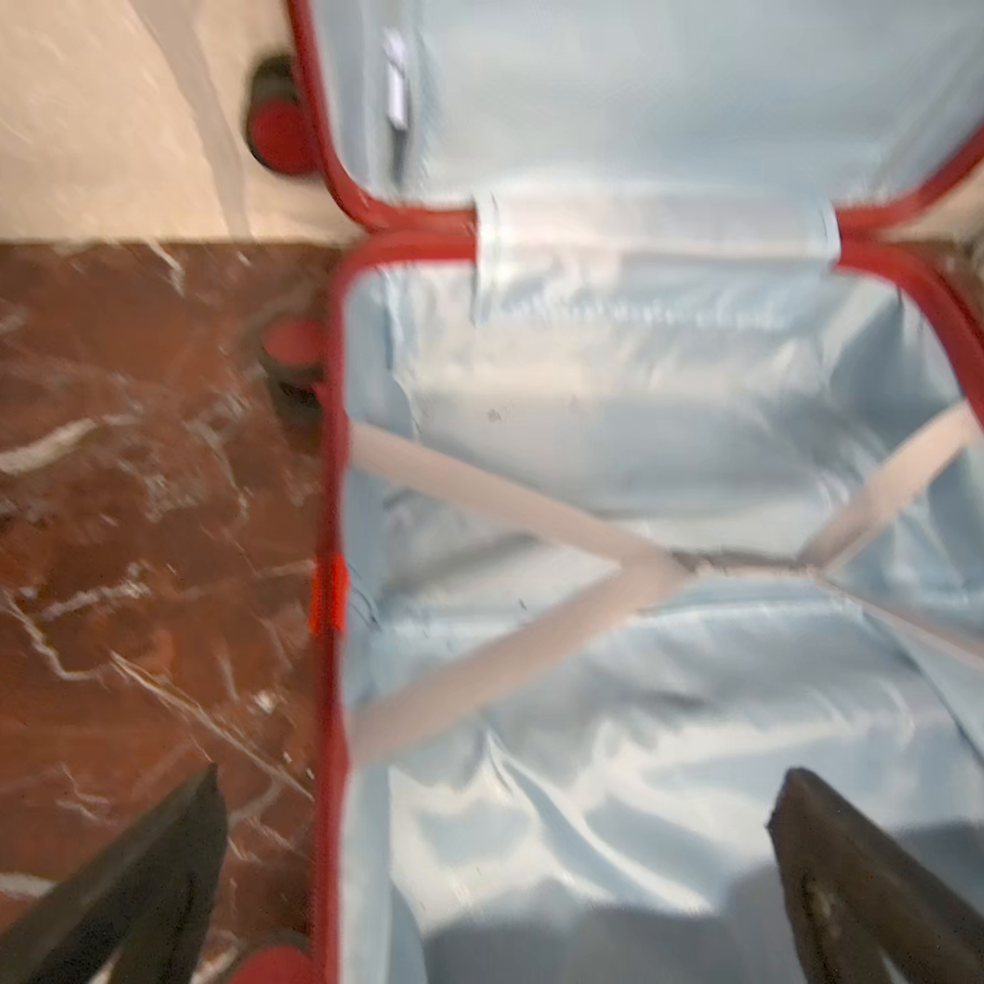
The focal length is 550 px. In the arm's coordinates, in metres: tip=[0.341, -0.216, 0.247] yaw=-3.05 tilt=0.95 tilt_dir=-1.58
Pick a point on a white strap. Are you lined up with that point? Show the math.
White strap: pixel (951, 432)
Where the gripper would land if it went straight down: (437, 795)
Gap right in the image ≈ 0.323 m
Gap up in the image ≈ 0.197 m
Image right, in the arm's axes = (cos(yaw), sin(yaw)) = (cos(-3.05), sin(-3.05)) = (-0.996, -0.091)
Image up, in the arm's axes = (-sin(yaw), cos(yaw)) = (0.091, -0.996)
Move = gap right · image right + gap up · image up = 0.323 · (-0.996, -0.091) + 0.197 · (0.091, -0.996) = (-0.304, -0.226) m
Goal = tip + move = (0.341, -0.216) + (-0.304, -0.226) = (0.037, -0.442) m
Distance to move = √((-0.304)² + (-0.226)²) = 0.379 m
Lined up (within 0.02 m)? 0.379 ≥ 0.02, so no
